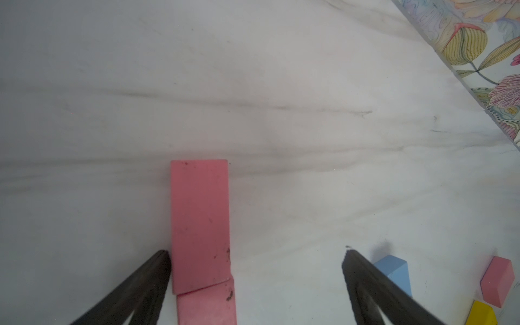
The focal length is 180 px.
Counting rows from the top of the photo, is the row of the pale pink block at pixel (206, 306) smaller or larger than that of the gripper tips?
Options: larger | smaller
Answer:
larger
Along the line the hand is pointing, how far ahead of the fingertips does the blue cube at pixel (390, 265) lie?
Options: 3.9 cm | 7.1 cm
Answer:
3.9 cm
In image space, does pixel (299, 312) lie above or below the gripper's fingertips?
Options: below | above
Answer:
below
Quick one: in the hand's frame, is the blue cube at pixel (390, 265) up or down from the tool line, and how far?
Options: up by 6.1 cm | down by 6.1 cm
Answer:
down by 6.1 cm
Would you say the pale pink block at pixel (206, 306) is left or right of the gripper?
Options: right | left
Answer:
left
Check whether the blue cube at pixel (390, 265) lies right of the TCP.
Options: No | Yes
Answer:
Yes
